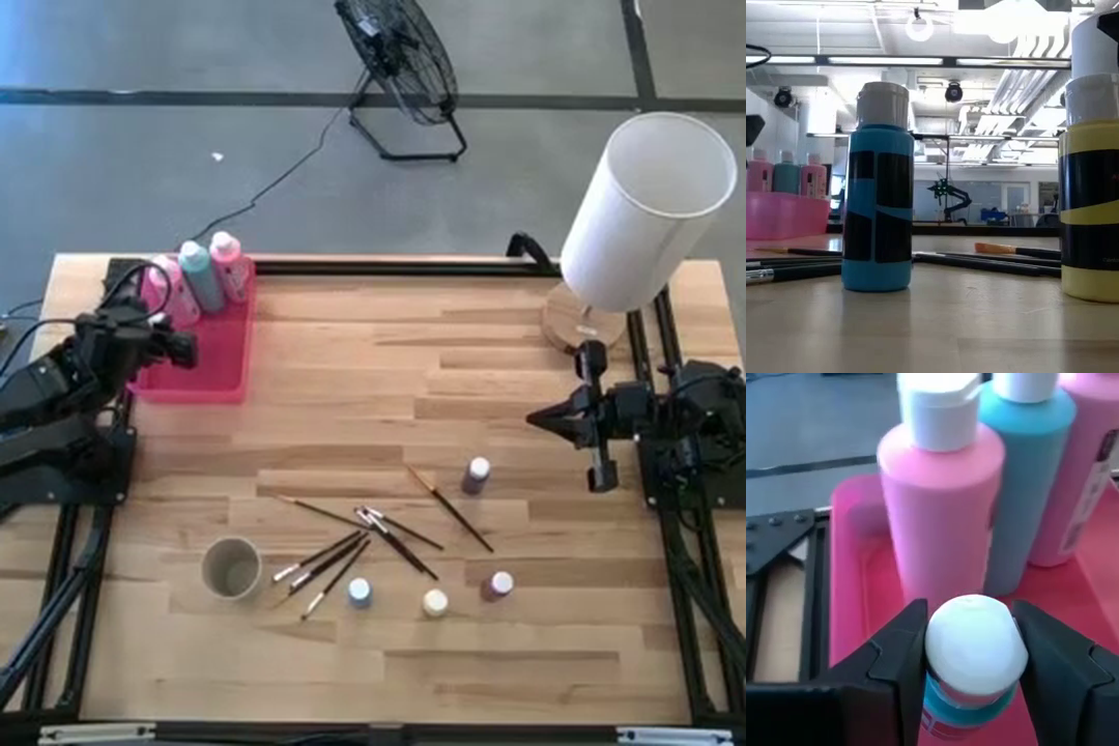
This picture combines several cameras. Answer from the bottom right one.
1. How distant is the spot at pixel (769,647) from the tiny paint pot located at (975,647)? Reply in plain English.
From the tiny paint pot located at (975,647) to the spot at pixel (769,647) it is 19.0 centimeters.
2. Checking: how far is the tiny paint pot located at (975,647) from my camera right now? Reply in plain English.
Along the camera's viewing axis, the tiny paint pot located at (975,647) is 8.5 centimeters out.
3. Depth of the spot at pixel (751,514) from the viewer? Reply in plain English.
The estimated depth of the spot at pixel (751,514) from the camera is 155.3 centimeters.
